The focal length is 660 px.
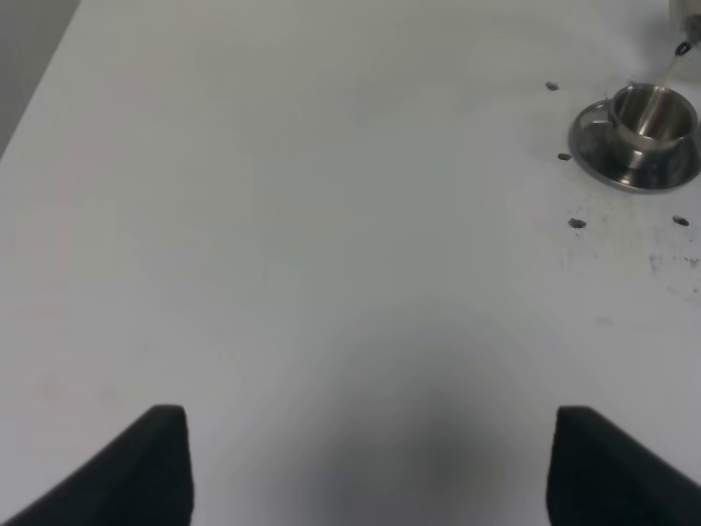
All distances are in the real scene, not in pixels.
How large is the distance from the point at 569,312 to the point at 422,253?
0.330 feet

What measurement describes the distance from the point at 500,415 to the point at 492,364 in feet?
0.106

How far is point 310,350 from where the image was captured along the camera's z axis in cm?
40.5

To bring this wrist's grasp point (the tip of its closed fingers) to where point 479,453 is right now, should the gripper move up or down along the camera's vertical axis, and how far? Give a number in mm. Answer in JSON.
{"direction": "down", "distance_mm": 73}

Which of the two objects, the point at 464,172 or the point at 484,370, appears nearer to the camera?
the point at 484,370

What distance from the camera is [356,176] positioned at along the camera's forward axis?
18.99 inches

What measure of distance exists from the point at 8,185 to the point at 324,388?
0.902 feet

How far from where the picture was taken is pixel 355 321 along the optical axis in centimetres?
41.6

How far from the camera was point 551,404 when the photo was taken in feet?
1.271

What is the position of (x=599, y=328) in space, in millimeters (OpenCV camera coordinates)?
(151, 38, 416)

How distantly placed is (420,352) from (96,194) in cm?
25.2

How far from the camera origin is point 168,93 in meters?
0.528

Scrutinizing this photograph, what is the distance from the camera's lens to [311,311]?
1.375ft

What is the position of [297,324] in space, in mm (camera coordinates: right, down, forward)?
(-37, 36, 414)

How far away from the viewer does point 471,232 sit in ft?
1.497

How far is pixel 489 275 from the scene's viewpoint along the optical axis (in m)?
0.437

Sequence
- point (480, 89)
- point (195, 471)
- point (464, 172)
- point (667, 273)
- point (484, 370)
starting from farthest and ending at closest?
point (480, 89)
point (464, 172)
point (667, 273)
point (484, 370)
point (195, 471)

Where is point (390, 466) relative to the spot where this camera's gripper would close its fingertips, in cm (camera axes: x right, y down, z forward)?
(1.5, 7.9, 24.2)

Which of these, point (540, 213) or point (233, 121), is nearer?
point (540, 213)

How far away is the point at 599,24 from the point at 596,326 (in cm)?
30.5

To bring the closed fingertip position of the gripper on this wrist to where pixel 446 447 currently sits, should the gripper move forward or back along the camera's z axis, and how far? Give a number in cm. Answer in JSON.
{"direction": "forward", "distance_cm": 24.9}

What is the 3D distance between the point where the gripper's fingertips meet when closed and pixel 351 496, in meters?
0.251

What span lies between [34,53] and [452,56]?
34.5 cm

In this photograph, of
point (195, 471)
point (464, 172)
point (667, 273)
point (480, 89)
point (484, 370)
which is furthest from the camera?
point (480, 89)

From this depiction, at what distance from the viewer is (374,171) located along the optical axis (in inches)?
19.13

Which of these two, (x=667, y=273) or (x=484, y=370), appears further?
(x=667, y=273)

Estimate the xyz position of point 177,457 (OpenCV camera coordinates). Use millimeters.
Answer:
(-30, 32, 113)
